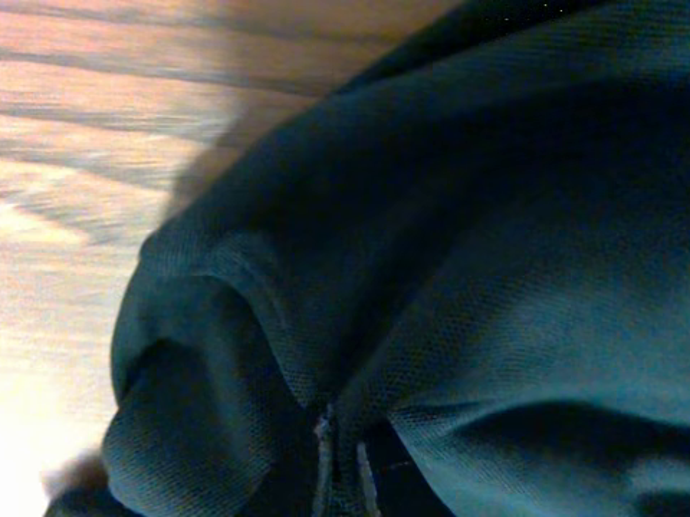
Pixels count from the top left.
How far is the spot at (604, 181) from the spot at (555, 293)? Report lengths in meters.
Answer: 0.030m
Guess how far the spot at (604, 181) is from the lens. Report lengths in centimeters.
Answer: 11.5cm
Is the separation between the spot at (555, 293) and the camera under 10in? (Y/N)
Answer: Y
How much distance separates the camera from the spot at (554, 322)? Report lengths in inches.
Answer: 4.8in
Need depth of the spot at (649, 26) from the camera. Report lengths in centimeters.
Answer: 9.6cm
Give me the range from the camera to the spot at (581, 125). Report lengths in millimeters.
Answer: 110mm
